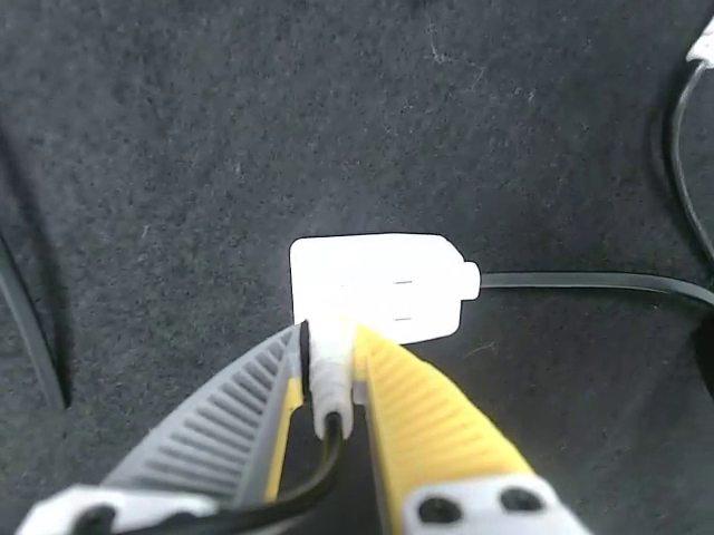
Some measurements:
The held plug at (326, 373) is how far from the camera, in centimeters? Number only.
12.2
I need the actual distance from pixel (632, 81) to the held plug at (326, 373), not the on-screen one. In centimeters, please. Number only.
13.4
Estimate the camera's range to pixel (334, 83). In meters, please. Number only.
0.147
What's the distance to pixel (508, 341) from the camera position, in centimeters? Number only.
18.4
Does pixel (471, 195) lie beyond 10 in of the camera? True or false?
false
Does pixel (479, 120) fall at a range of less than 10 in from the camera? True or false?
true
